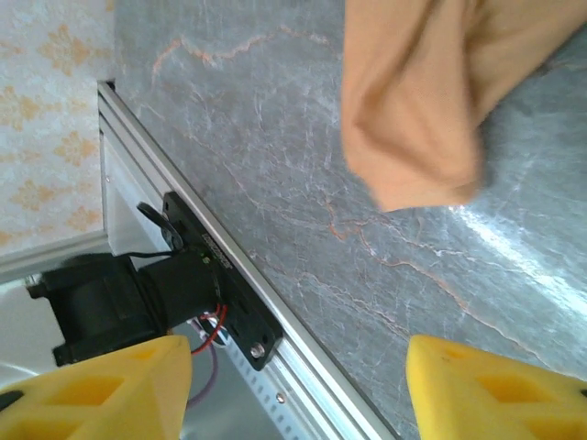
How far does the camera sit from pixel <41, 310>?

9.5 inches or so.

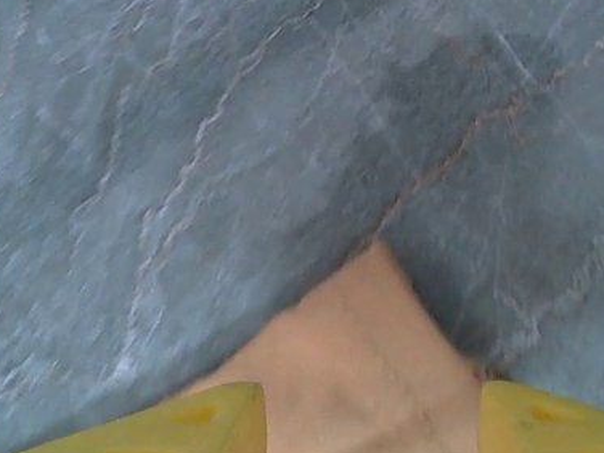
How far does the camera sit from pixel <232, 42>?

4.4 inches or so.

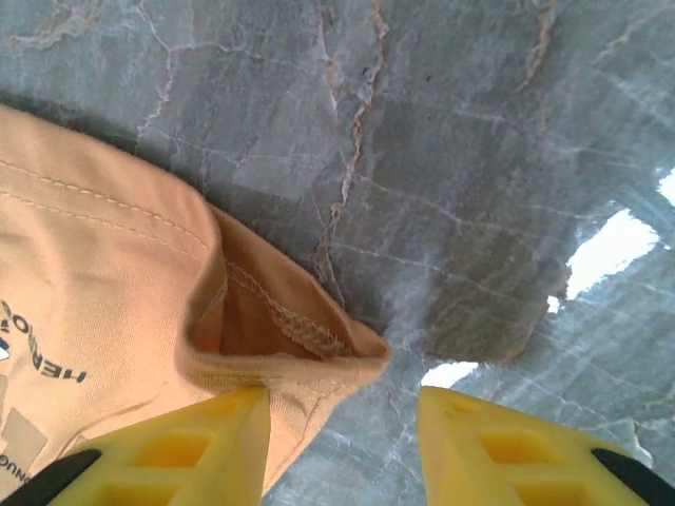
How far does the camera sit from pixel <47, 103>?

3.7 inches or so.

